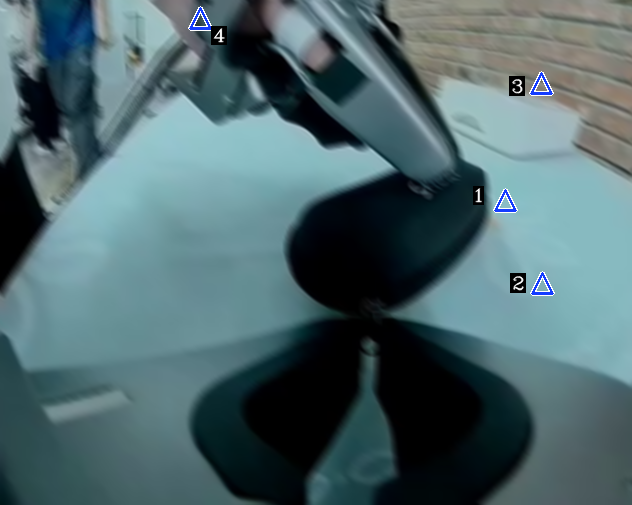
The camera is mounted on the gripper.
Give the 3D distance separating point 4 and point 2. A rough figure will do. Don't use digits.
two hundred fifty-eight millimetres
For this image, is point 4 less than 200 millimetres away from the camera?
yes
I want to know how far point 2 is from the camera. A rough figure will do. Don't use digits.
one hundred forty-six millimetres
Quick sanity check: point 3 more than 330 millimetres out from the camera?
yes
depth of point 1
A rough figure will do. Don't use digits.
two hundred twenty-five millimetres
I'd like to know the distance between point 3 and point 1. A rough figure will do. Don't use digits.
five hundred fifty-one millimetres
